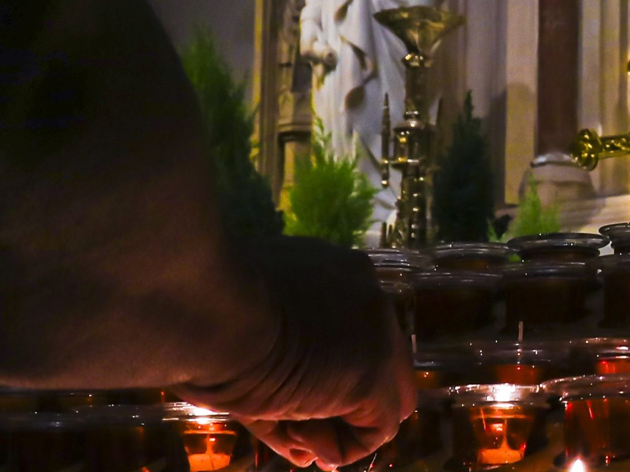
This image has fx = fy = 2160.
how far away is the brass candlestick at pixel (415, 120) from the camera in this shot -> Approx. 3.71 m
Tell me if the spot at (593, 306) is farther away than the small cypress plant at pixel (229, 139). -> No
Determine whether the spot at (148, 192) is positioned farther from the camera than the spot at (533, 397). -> No
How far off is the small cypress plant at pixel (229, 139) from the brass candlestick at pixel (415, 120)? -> Approx. 0.71 m
